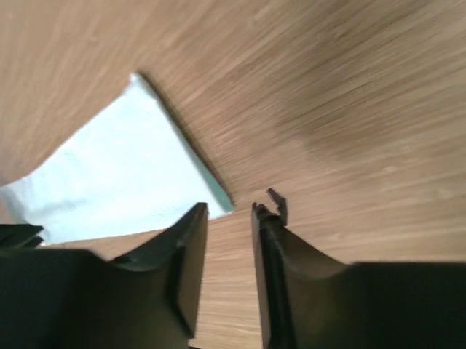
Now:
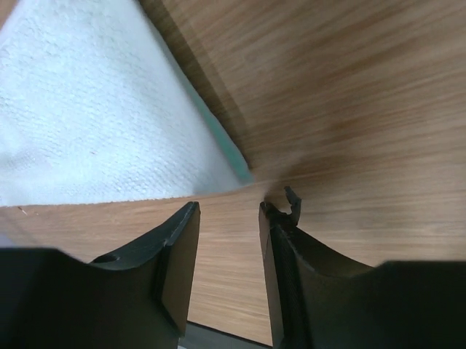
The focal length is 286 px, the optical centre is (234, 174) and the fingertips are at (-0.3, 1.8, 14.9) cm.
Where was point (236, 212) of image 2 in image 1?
[226, 235]
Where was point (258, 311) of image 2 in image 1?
[252, 325]
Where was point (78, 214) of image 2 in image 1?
[115, 247]
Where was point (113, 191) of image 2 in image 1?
[144, 223]
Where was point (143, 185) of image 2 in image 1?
[166, 217]
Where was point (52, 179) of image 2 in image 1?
[101, 216]
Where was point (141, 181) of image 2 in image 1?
[164, 214]
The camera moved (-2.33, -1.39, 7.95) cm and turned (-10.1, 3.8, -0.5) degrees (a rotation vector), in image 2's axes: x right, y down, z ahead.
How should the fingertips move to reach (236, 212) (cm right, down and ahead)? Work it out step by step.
Match in image 1: (226, 235)
Lens distortion: small
With the camera's turn undone = (226, 235) rotated by (10.1, -3.8, 0.5) degrees = (207, 184)
Parallax in x = 207 - 236 = -29 px
Pixels from centre = 207 - 234 = -27 px
Depth = (focal length * move right - pixels from centre * move ahead) / parallax = (286 * (-2.33) - (-27) * 7.95) / (-29) = (-666.38 - (-214.65)) / (-29) = -451.73 / (-29) = 15.6 cm
Right of the camera = (x - centre x) * depth / focal length = (236 - 234) * 15.6 / 286 = 0.1 cm
Down from the camera = (y - centre y) * depth / focal length = (212 - 174) * 15.6 / 286 = 2.1 cm
Offset = (right, down, depth) - fingertips = (0.1, 2.1, 15.6) - (-0.3, 1.8, 14.9) = (0.4, 0.3, 0.7) cm
If I closed now, would that point be between the fingertips? yes
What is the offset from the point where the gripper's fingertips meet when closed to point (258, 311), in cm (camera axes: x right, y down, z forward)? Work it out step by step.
Match in image 1: (252, 325)
Lens distortion: small
With the camera's turn undone = (252, 325) rotated by (10.1, -3.8, 0.5) degrees = (231, 265)
Parallax in y = 265 - 311 = -46 px
Pixels from centre = 265 - 174 = 91 px
Depth = (focal length * move down - pixels from centre * move ahead) / parallax = (286 * (-1.39) - 91 * 7.95) / (-46) = (-397.54 - 723.45) / (-46) = -1120.99 / (-46) = 24.4 cm
Right of the camera: about 2.1 cm
Down from the camera: about 11.8 cm
Offset = (right, down, depth) - fingertips = (2.1, 11.8, 24.4) - (-0.3, 1.8, 14.9) = (2.4, 10.0, 9.5) cm
If I closed now, would that point be between the fingertips? no
